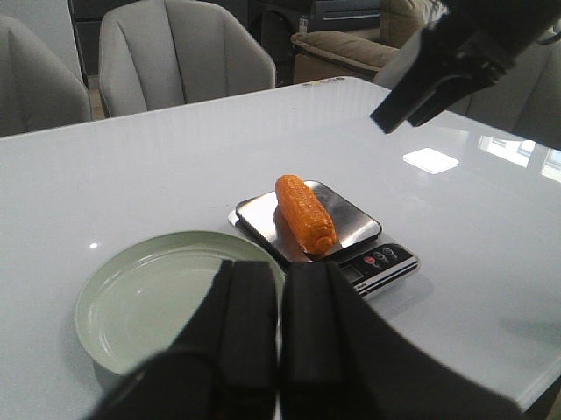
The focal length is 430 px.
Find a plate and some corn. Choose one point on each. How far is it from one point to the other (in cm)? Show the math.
Plate: pixel (137, 302), depth ≈ 42.9 cm
Corn: pixel (308, 219), depth ≈ 44.6 cm
Difference across the image ≈ 19.0 cm
Depth difference = 44.6 - 42.9 = 1.7 cm
Total distance = sqrt(difference across the image^2 + depth difference^2) = sqrt(19.0^2 + 1.7^2) = 19.1 cm
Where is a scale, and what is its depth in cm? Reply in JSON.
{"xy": [371, 262], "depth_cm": 47.3}
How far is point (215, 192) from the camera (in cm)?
63.2
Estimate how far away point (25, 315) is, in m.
0.420
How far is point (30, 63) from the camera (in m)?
0.959
